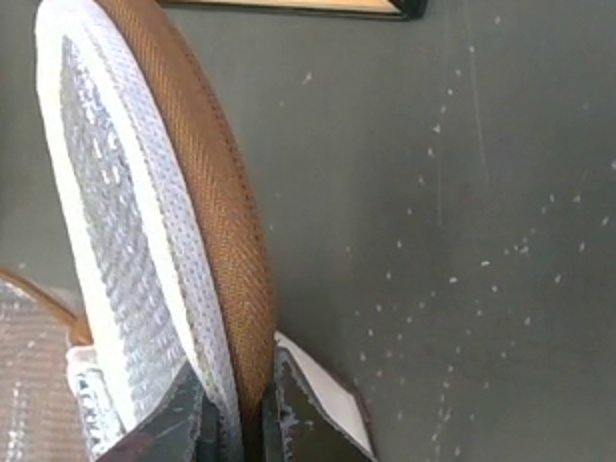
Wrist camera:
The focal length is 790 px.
Point 29,337 has a depth from the camera of 30 centimeters.
Point 319,41 is more remote from the camera than point 149,427 by 30 centimeters.
The distance from the camera to point 355,97 is 38 centimeters.
The distance separating point 29,337 and point 319,41 is roughly 20 centimeters.
Point 507,193 appears at a camera distance of 34 centimeters.
Point 181,399 sits 11 centimeters from the camera.
The range from the camera to point 459,453 is 33 centimeters.
distance from point 355,97 to point 459,453 is roughly 17 centimeters
